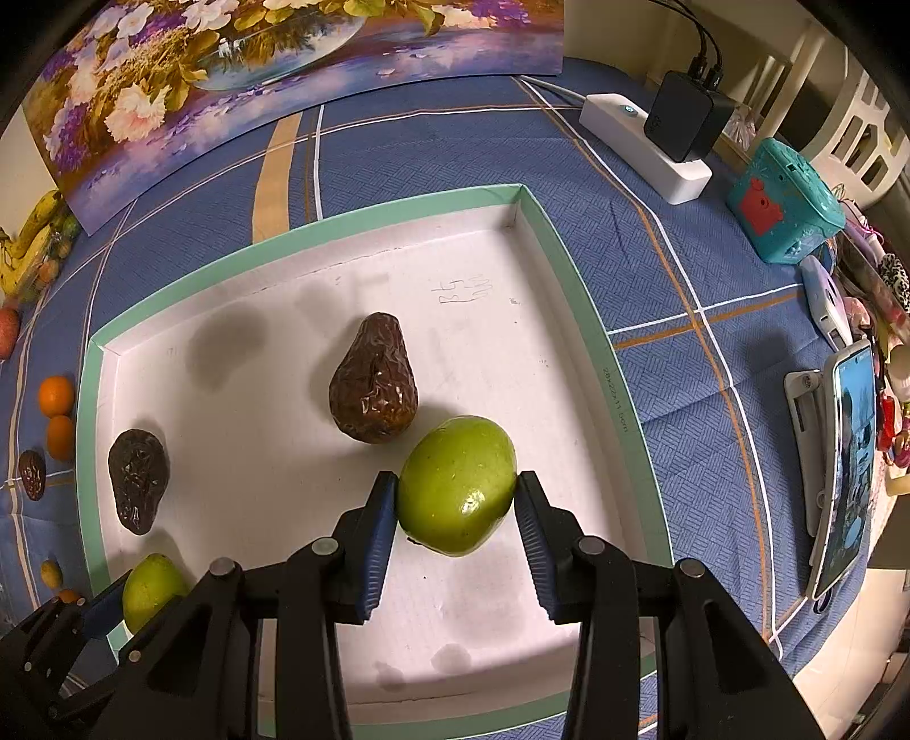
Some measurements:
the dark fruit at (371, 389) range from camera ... 119 millimetres.
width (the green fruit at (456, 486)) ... 34 millimetres.
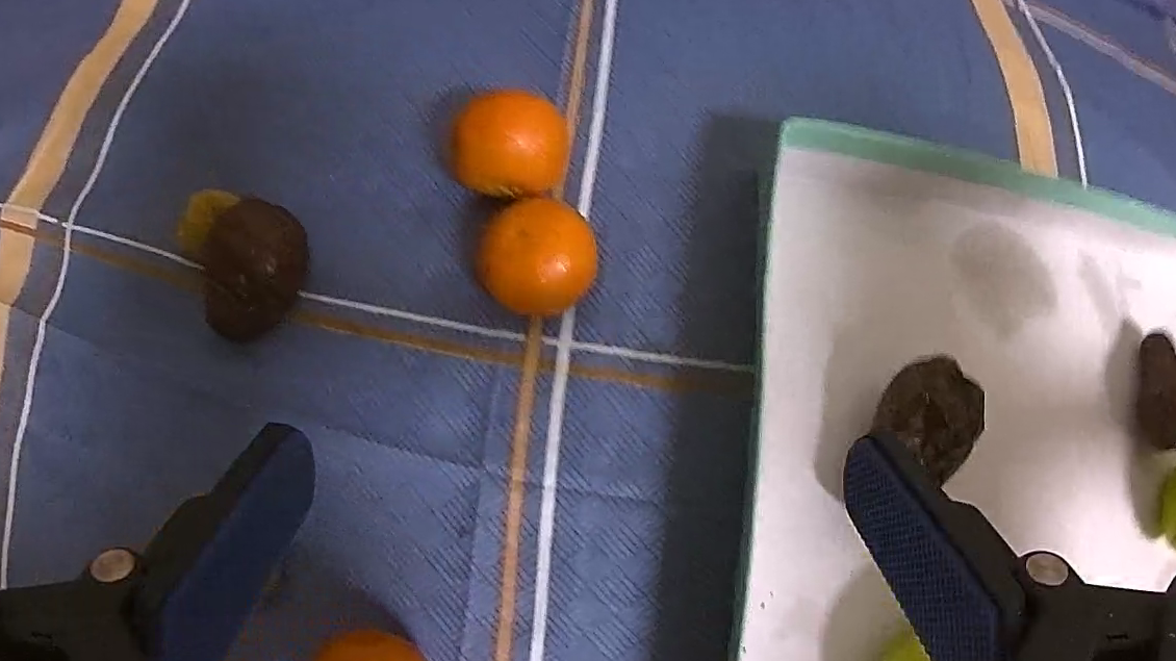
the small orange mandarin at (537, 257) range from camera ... 180 millimetres.
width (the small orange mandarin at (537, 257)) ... 35 millimetres.
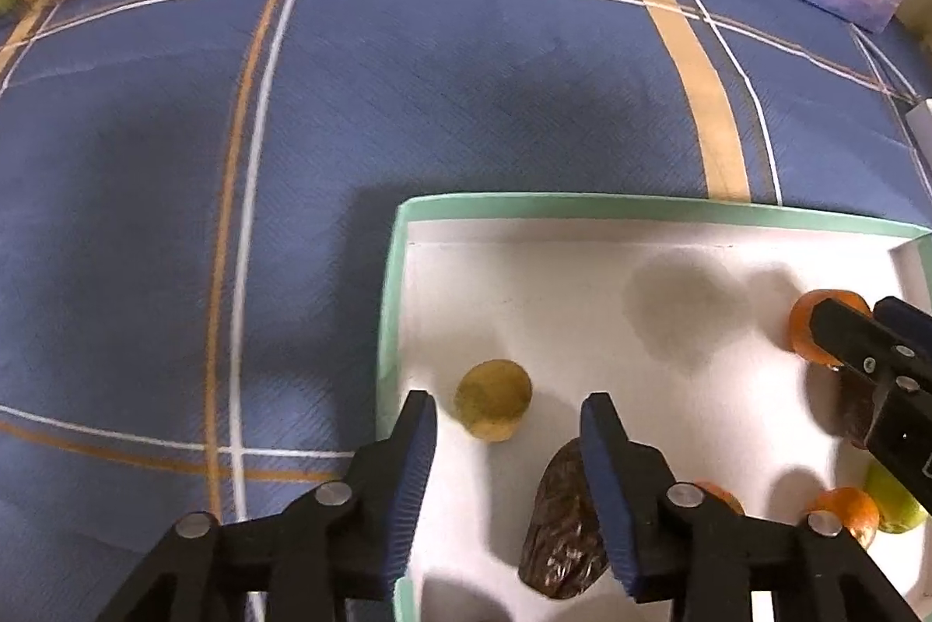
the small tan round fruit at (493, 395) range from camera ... 139 millimetres.
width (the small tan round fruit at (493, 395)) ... 22 millimetres.
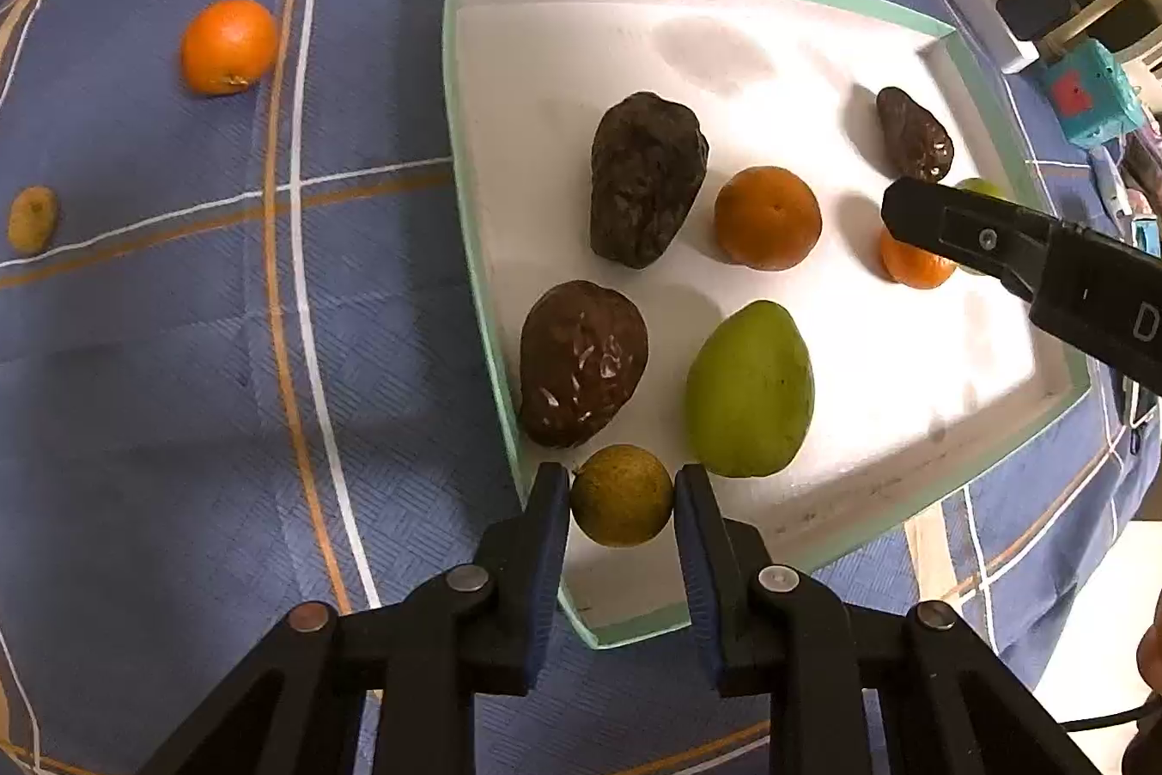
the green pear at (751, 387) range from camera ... 136 millimetres.
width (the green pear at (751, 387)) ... 37 millimetres.
